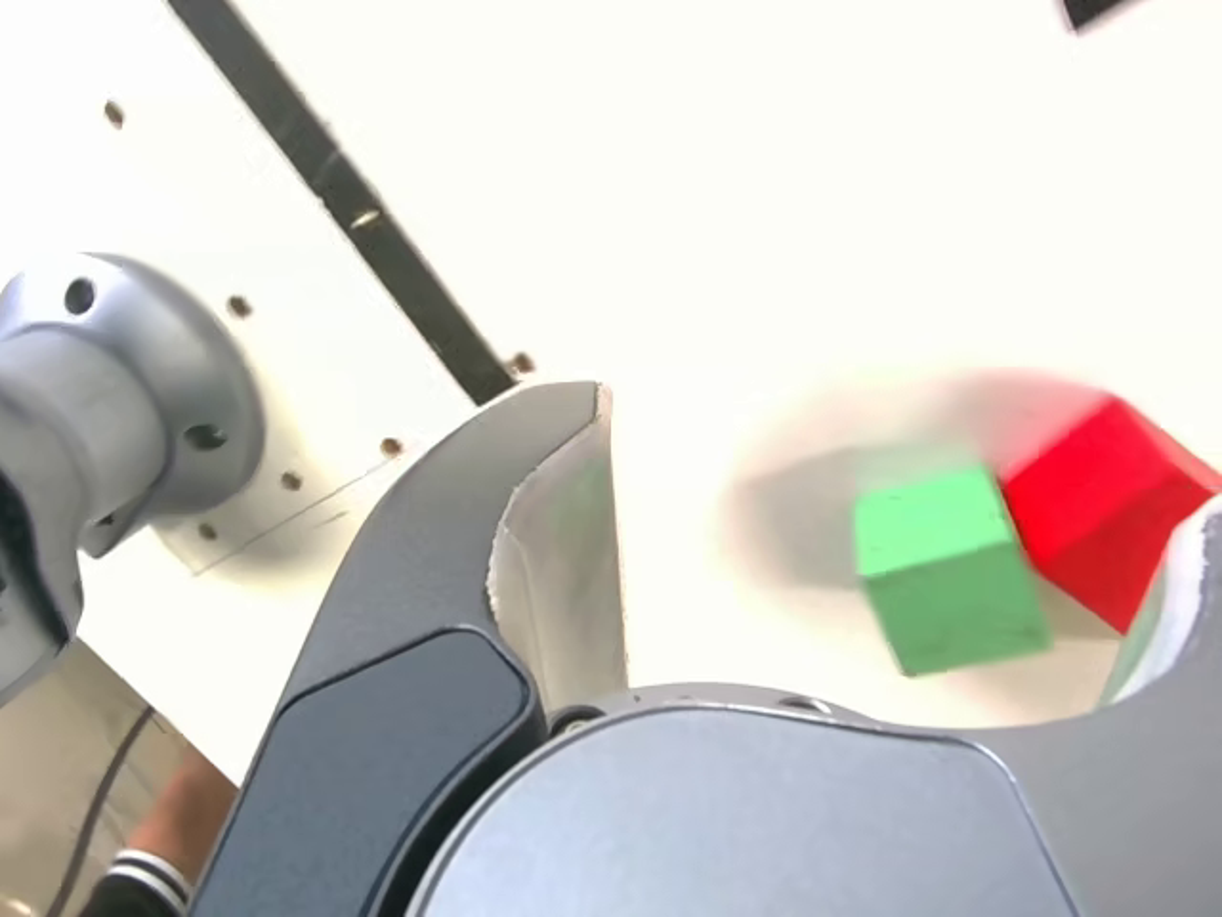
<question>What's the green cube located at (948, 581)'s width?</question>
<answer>The green cube located at (948, 581): about 4.0 cm.</answer>
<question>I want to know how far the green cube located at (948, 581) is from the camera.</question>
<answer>The depth is 20.0 cm.</answer>
